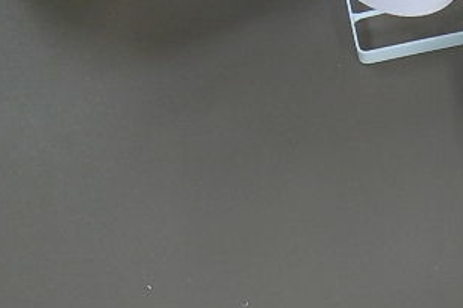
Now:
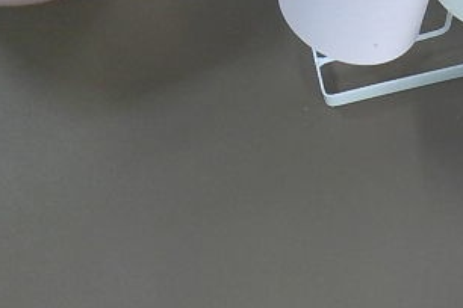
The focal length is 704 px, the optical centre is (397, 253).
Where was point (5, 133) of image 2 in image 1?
[32, 82]
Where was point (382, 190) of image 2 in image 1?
[414, 151]
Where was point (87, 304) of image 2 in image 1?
[112, 257]
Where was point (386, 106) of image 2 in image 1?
[421, 65]
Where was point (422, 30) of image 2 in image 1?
out of view
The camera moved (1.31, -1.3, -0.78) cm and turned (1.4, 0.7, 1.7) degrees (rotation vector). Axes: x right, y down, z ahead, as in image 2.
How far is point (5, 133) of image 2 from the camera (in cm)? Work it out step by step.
Match in image 1: (32, 82)
Lens distortion: small
Corrected for the turn = (32, 82) rotated by (-1.4, -0.7, -1.7) degrees = (18, 110)
Disparity in y = 110 − 133 = -23 px
Pixels from centre = 110 − 253 = -143 px
Depth = (focal length × move down − pixels from centre × move ahead) ÷ disparity = (704 × (-1.3) − (-143) × (-0.78)) ÷ (-23) = (-915.2 − 111.54) ÷ (-23) = -1026.74 ÷ (-23) = 44.6 cm
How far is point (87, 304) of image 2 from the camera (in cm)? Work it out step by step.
Match in image 1: (112, 257)
Lens distortion: small
Corrected for the turn = (112, 257) rotated by (-1.4, -0.7, -1.7) degrees = (102, 283)
Disparity in y = 283 − 304 = -21 px
Pixels from centre = 283 − 253 = 30 px
Depth = (focal length × move down − pixels from centre × move ahead) ÷ disparity = (704 × (-1.3) − 30 × (-0.78)) ÷ (-21) = (-915.2 − (-23.4)) ÷ (-21) = -891.8 ÷ (-21) = 42.5 cm
